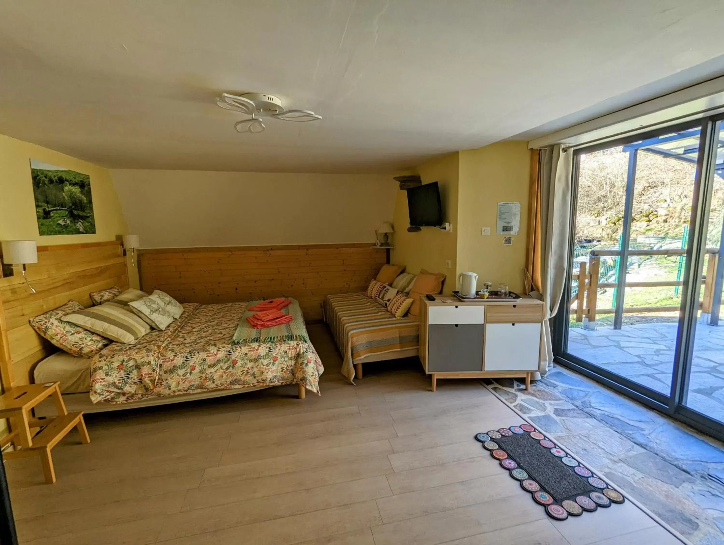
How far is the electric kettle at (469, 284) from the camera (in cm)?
316.4
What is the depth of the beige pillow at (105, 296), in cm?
353.7
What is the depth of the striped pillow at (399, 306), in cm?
380.1
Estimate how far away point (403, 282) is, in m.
4.395
